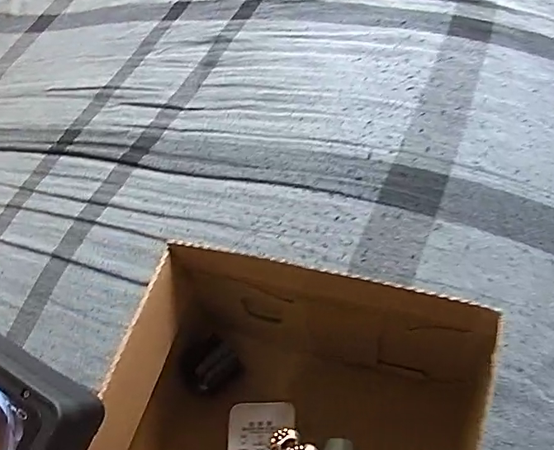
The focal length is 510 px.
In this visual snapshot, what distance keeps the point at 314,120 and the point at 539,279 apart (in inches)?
11.05

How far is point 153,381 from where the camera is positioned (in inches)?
12.16

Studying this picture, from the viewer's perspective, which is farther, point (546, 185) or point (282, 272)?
point (546, 185)

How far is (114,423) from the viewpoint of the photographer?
0.276 meters

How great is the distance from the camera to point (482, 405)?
247 mm

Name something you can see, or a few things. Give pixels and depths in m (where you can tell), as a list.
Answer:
- white remote [262,425]
- open cardboard box [464,438]
- black cylinder [216,363]: 0.360 m

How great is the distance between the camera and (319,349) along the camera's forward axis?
0.370 metres

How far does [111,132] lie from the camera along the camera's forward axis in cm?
59.8

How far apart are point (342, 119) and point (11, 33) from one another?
70.9 cm

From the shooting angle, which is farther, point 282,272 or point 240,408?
point 240,408

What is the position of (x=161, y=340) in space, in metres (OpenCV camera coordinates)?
(-0.076, 0.074, 0.320)

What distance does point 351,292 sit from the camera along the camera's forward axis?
304mm

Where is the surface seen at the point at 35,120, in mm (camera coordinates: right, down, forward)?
(-334, -162, 653)

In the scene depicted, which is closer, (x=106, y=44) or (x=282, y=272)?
(x=282, y=272)

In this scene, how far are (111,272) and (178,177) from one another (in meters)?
0.125

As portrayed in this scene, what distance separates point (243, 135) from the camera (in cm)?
55.1

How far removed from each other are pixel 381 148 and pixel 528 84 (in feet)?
0.700

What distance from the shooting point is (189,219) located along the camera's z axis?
49.1cm
